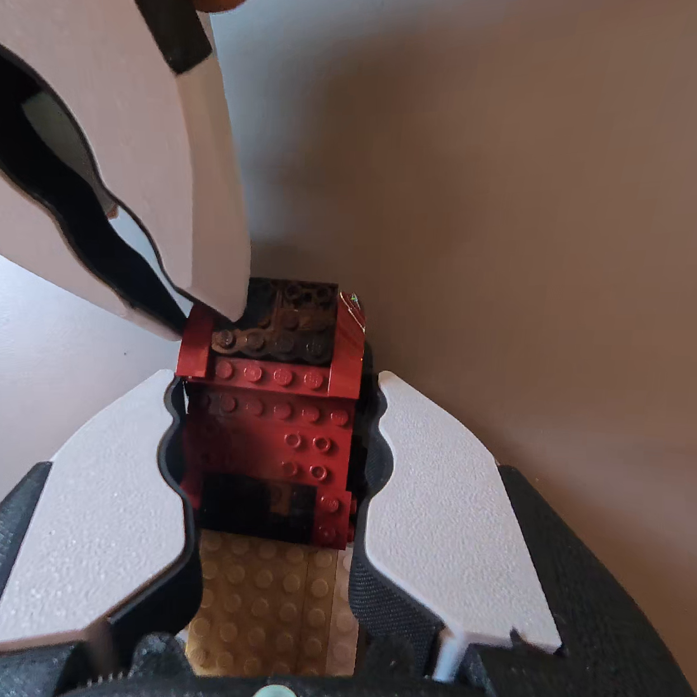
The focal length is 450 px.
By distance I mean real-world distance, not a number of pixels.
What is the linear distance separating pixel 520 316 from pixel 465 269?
0.079ft

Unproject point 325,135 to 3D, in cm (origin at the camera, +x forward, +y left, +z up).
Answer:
(17.8, 1.1, 7.6)

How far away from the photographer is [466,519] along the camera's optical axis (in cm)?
8.0

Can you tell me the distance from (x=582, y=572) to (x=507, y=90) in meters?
0.167

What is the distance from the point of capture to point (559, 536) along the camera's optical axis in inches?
3.11

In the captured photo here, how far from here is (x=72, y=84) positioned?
0.076m

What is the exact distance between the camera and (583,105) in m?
0.184

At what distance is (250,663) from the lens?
11.2 cm

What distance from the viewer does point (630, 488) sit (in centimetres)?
15.2

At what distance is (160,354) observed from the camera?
154 millimetres

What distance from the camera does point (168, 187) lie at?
0.087 meters

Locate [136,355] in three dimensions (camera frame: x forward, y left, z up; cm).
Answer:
(15.4, 7.8, -0.3)

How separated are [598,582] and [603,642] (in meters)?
0.011

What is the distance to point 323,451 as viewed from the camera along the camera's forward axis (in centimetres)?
12.1

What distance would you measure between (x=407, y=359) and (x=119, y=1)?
0.387 feet

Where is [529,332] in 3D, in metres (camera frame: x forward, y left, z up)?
(0.163, -0.057, 0.003)
